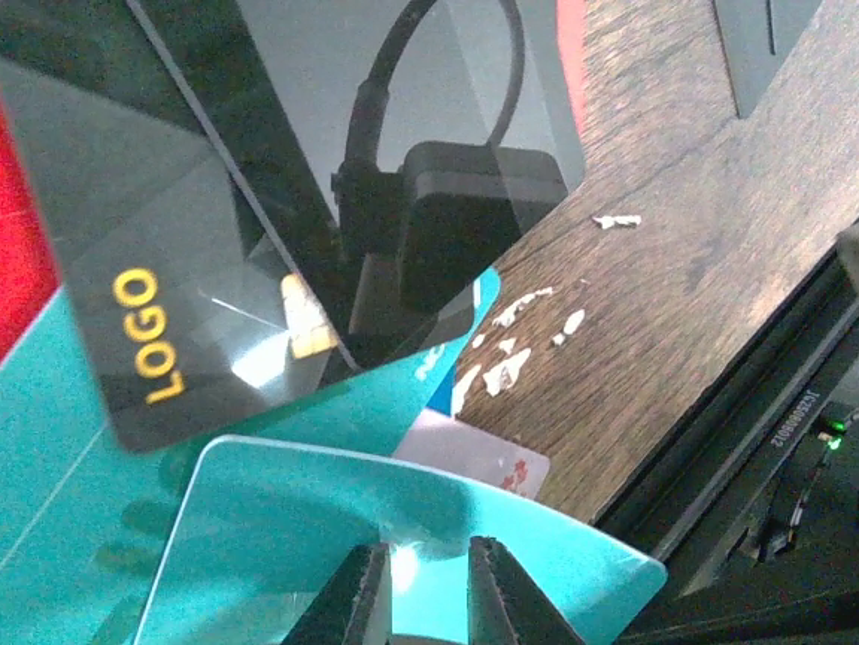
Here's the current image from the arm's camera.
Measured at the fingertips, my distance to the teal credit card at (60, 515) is 5.4 centimeters.
